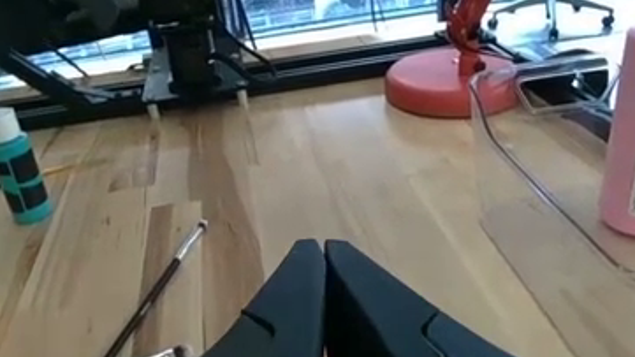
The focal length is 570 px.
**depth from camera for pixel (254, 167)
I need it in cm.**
53.6

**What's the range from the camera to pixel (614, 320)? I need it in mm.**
342

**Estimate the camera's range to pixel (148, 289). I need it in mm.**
394

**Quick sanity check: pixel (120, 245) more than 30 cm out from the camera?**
yes

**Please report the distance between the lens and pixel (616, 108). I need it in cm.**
37.8

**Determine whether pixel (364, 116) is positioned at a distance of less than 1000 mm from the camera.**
yes

